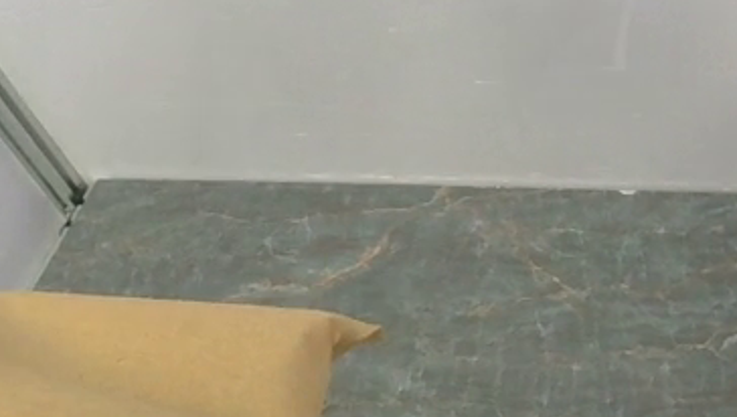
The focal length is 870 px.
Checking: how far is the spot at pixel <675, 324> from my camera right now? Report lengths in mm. approximately 599 millimeters
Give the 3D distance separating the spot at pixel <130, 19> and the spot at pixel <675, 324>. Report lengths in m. approximately 0.473 meters
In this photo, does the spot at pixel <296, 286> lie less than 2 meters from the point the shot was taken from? yes
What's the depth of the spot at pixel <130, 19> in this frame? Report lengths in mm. approximately 716 millimeters
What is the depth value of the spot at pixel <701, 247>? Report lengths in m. approximately 0.634 meters
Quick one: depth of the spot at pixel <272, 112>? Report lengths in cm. approximately 74.9 centimeters
